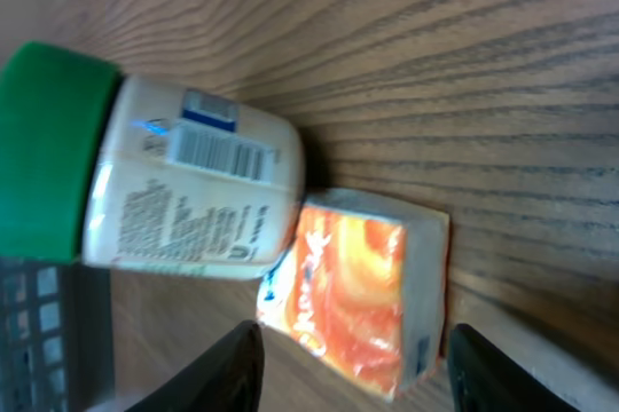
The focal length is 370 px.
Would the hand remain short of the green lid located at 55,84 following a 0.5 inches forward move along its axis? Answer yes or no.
Yes.
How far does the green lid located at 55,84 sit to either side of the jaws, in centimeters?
Left 7.9 centimeters.
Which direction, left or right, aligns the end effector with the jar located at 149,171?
Left.
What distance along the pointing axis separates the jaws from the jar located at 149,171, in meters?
0.025 meters.
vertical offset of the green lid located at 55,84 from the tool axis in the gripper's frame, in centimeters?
Up 6.0 centimeters.
